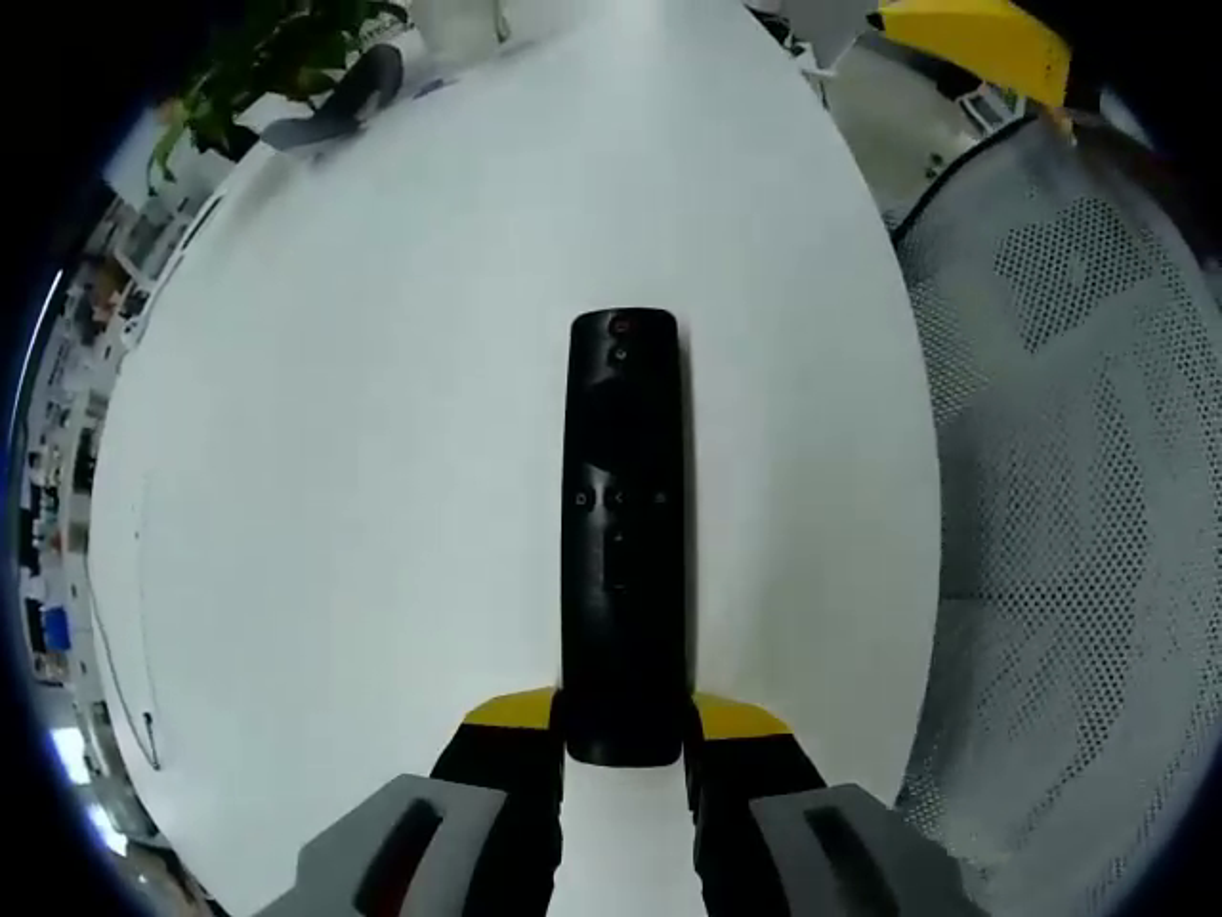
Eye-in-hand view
<question>depth from camera for the long black remote control
Measure in cm.</question>
<answer>11 cm</answer>
<question>How wide is the long black remote control, so I know how far to open the claw, in cm?</question>
<answer>3 cm</answer>
